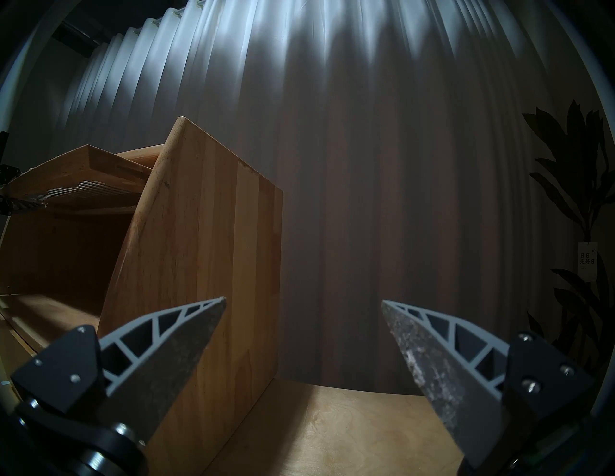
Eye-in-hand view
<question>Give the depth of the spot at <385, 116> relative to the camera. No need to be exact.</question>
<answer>97 centimeters</answer>
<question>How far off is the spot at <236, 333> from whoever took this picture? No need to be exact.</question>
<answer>31 centimeters</answer>
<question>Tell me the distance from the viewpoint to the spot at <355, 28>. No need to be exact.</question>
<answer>106 centimeters</answer>
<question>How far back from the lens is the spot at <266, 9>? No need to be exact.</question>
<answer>119 centimeters</answer>
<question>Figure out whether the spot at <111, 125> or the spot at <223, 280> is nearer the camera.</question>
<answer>the spot at <223, 280></answer>
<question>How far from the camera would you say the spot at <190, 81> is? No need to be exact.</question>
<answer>121 centimeters</answer>
